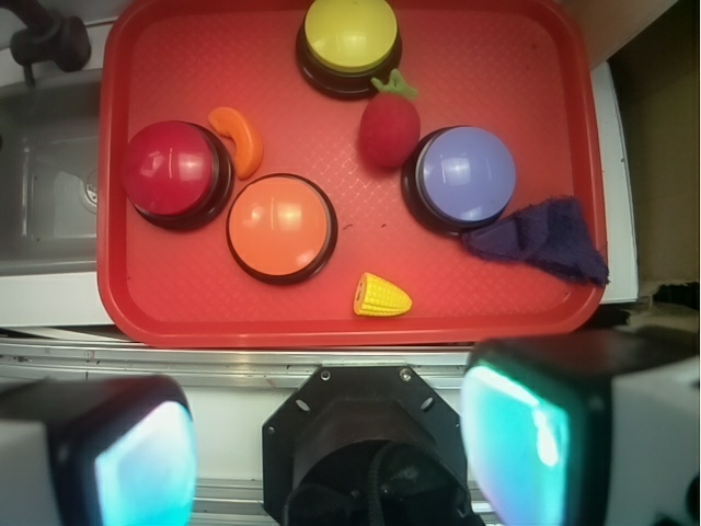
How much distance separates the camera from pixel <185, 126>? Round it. 27 cm from the camera.
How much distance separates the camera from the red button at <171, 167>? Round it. 26 cm from the camera.
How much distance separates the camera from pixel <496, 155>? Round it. 26 cm from the camera.
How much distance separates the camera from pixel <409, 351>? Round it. 28 cm from the camera.
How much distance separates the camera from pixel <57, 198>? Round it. 30 cm from the camera.
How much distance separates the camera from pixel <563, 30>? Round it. 29 cm from the camera.
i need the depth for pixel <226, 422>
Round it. Somewhere near 29 cm.
